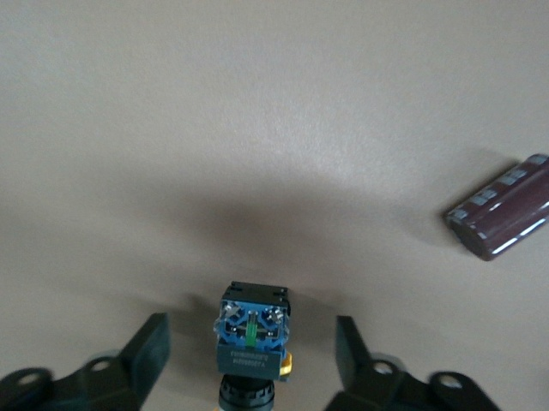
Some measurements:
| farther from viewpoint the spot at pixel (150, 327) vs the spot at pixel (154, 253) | spot at pixel (154, 253) |
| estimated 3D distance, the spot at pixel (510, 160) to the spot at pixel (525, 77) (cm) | 4.2 |
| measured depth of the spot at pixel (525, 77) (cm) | 16.8 |
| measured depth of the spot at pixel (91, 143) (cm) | 18.2 |
